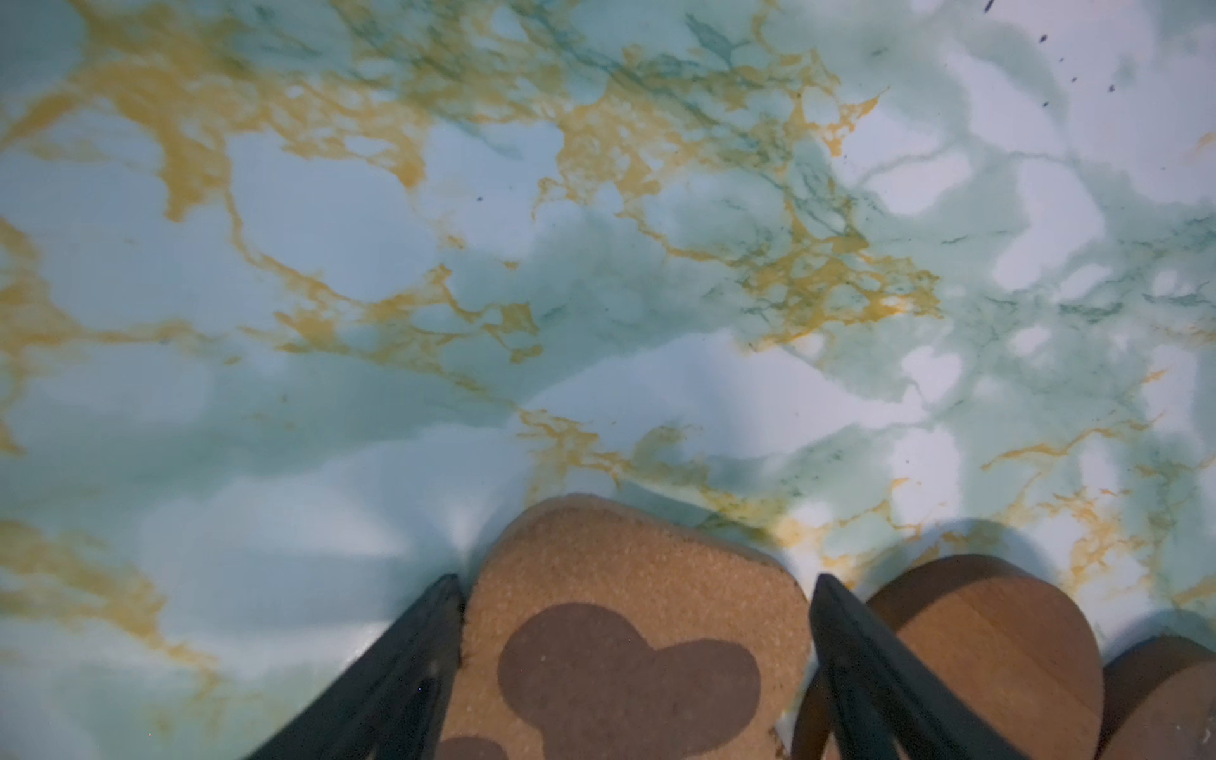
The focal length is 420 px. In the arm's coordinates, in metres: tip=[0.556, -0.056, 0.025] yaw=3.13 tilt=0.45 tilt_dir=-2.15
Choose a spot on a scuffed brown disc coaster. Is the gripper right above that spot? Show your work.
Scuffed brown disc coaster: at (998, 631)
Where the gripper would land: (625, 586)
Gap right in the image ≈ 0.110 m
Gap up in the image ≈ -0.028 m
Image right, in the arm's axes = (cos(yaw), sin(yaw)) = (cos(3.13), sin(3.13)) = (-1.000, 0.012)
Image up, in the arm's axes = (-sin(yaw), cos(yaw)) = (-0.012, -1.000)
Move = gap right * image right + gap up * image up = 0.110 * (-1.000, 0.012) + (-0.028) * (-0.012, -1.000) = (-0.110, 0.029) m
Goal = tip + move = (0.556, -0.056) + (-0.110, 0.029) = (0.446, -0.027) m
Length of the move = sqrt((-0.110)^2 + 0.029^2) = 0.114 m
Lined up (within 0.02 m)? 0.114 >= 0.02, so no
